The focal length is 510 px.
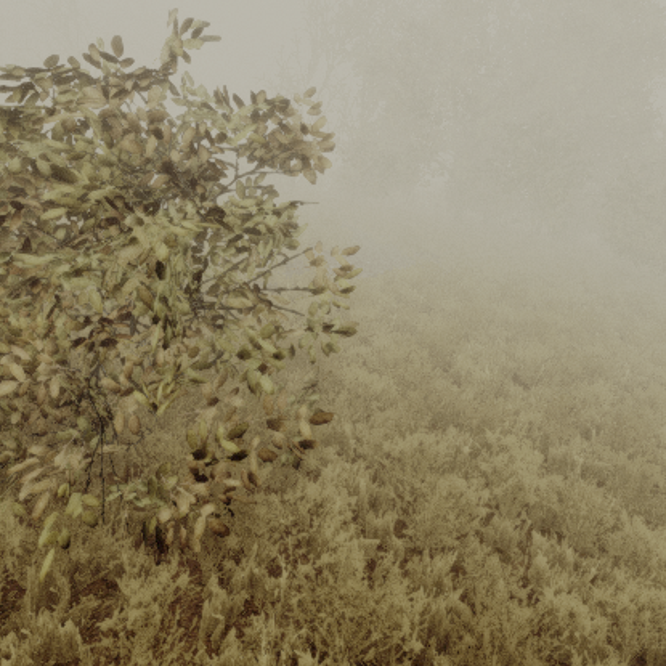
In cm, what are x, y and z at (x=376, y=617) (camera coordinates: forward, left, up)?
(358, -30, -179)

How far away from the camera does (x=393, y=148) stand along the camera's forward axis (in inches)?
928

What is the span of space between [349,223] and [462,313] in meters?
13.2

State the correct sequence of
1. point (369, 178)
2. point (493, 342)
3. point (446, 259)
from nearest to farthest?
point (493, 342) < point (446, 259) < point (369, 178)

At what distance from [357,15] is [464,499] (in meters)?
24.1

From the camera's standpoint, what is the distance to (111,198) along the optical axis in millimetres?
3533

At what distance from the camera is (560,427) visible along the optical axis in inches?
256

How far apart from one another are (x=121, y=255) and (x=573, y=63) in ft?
76.0

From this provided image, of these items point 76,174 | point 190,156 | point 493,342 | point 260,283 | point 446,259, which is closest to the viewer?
point 76,174

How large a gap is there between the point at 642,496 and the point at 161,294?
5.23 metres

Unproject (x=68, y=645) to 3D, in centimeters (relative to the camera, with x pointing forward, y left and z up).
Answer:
(343, 152, -178)

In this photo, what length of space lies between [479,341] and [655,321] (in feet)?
20.5

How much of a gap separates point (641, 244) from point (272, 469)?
758 inches

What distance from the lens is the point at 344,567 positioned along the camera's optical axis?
3927mm

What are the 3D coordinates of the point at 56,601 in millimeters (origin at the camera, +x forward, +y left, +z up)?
(3639, 1696, -1631)

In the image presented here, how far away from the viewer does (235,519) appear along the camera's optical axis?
412 cm

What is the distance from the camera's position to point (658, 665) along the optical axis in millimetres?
3830

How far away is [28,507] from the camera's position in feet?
14.9

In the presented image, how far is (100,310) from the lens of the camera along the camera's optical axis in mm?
3235

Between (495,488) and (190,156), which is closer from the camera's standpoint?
(190,156)

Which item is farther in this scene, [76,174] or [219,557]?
[219,557]

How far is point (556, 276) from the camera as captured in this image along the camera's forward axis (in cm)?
1507

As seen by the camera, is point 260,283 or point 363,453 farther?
point 260,283
